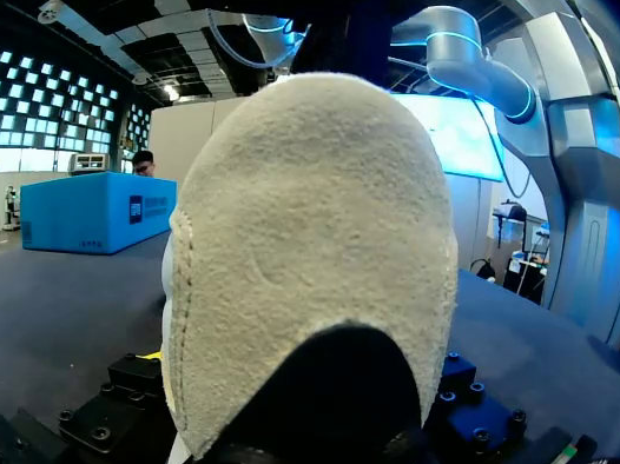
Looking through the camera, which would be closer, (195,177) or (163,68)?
(195,177)

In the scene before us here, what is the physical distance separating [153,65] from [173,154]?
3715 mm

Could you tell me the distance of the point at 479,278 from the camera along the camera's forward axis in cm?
35.9

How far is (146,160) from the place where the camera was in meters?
1.54

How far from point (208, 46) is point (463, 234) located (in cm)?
482.9

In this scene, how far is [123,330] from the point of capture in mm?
139

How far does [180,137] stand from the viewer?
2.21 m

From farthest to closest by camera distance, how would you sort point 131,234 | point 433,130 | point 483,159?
point 433,130 > point 483,159 > point 131,234

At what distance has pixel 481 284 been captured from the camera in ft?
1.08

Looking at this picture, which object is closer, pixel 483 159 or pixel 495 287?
pixel 495 287

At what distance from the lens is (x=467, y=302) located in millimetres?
256

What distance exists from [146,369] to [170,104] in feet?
23.31

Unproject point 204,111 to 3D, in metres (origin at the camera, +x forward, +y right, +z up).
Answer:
(2.215, -1.069, 1.282)

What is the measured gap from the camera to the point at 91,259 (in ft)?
0.93

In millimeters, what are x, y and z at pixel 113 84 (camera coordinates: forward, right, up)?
(3757, -4560, 3704)

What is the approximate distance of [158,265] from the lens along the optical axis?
307 millimetres

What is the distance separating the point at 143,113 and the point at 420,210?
276.62 inches

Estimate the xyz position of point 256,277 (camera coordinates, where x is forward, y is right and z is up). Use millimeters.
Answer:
(37, -8, -7)

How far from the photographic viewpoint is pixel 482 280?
34.7 centimetres

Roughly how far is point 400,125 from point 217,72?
18.904 feet

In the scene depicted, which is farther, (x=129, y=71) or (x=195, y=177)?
(x=129, y=71)

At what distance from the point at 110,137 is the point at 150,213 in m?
6.06

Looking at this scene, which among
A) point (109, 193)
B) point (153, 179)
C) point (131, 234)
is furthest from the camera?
point (153, 179)
